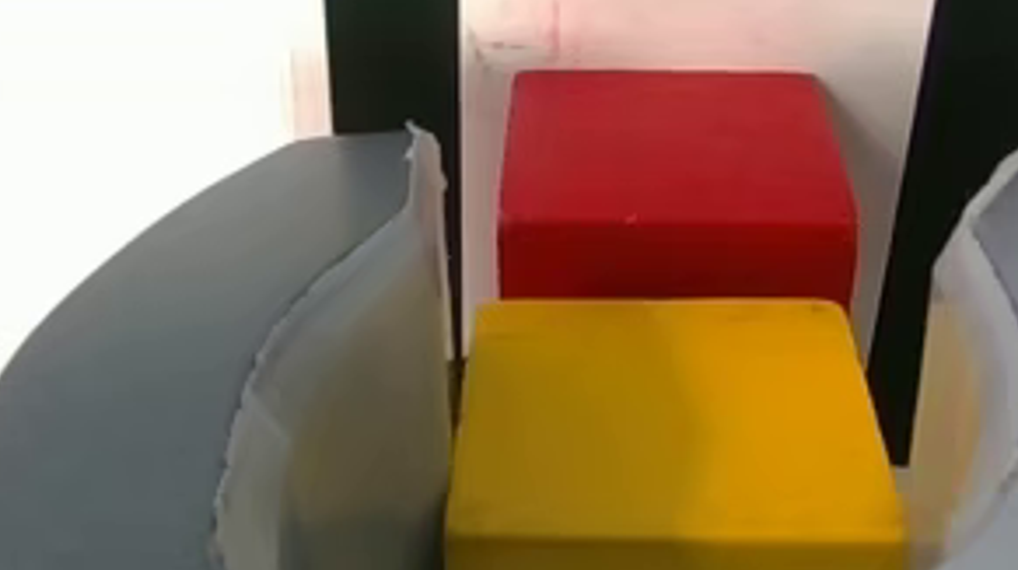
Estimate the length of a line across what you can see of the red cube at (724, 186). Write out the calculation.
Real size ≈ 4.0 cm
Endpoints: (502, 180), (852, 191)
Size in the image = √((852 - 502)² + (191 - 180)²) = 350 px
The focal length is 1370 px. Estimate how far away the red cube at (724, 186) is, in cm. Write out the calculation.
Depth = focal length · real size / size in the image = 1370 · 4.0 / 350 = 15.7 cm
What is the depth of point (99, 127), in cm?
19.6
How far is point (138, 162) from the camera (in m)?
0.198
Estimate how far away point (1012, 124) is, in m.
0.182
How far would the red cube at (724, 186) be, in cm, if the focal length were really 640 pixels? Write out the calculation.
Depth = focal length · real size / size in the image = 640 · 4.0 / 350 = 7.3 cm
